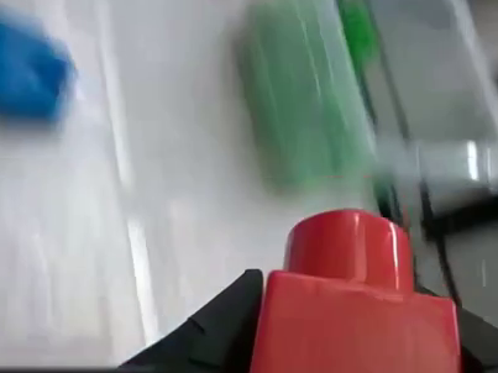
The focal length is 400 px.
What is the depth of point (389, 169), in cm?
27.9
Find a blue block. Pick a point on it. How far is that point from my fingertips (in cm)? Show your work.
Where the fingertips would meet: pixel (323, 291), depth ~ 10.9 cm
Blue block: pixel (19, 69), depth ~ 27.2 cm
Forward = object depth - fingertip depth = 27.2 - 10.9 = 16.3 cm
Right of the fingertips ~ -19.2 cm
Down from the fingertips ~ -12.3 cm
Straight-line distance = sqrt(forward**2 + right**2 + down**2) = sqrt(16.3**2 + (-19.2)**2 + (-12.3)**2) = 28.0 cm
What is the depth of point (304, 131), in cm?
36.8
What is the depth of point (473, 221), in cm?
132.0
